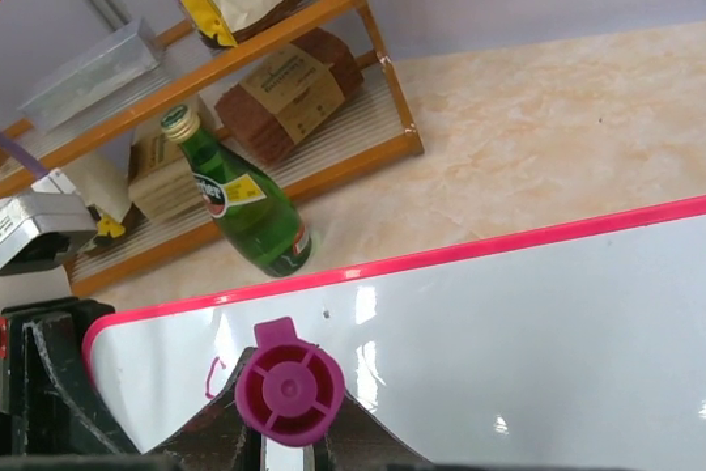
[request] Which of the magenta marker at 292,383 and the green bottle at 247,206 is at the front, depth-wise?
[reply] magenta marker
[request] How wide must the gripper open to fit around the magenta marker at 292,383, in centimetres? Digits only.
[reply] 1.5
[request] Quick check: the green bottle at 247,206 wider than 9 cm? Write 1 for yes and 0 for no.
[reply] 0
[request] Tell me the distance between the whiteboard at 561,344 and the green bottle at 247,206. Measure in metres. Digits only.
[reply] 0.308
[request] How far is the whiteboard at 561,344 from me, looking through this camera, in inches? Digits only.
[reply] 6.7
